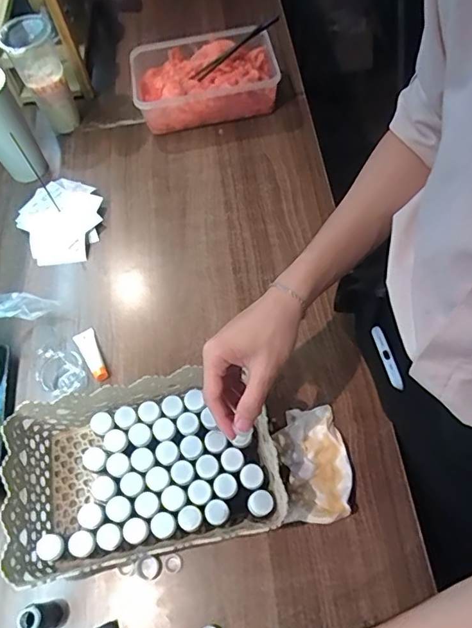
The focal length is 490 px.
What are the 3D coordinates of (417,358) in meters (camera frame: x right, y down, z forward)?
(0.150, 0.037, 0.401)

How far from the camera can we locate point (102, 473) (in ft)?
1.86

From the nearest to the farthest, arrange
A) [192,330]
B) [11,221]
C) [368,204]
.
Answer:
1. [368,204]
2. [192,330]
3. [11,221]

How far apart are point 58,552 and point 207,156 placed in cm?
65.2

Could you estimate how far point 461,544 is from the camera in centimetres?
63.2

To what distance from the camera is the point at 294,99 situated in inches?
35.82

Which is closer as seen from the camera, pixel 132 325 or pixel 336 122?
pixel 132 325

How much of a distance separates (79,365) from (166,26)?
816 mm

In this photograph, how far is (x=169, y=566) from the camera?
0.56m

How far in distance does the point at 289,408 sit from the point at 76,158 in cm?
60.0

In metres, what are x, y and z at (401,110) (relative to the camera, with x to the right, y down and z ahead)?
(0.172, -0.212, 0.504)

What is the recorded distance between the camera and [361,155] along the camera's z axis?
87.56 inches

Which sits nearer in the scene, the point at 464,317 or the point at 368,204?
the point at 464,317

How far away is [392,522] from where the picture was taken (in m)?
0.56

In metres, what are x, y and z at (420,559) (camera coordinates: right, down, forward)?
(0.205, 0.272, 0.538)

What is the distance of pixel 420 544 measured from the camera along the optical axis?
54.7 centimetres

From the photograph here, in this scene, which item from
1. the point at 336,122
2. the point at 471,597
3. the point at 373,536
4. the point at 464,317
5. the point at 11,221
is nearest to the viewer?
the point at 464,317

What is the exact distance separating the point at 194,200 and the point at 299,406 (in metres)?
0.40

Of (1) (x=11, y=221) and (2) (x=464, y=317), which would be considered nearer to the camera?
(2) (x=464, y=317)

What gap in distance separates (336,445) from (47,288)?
479 mm

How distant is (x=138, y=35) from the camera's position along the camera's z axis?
1.09 meters

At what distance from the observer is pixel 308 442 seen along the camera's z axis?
602mm

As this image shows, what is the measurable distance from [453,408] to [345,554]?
251 mm
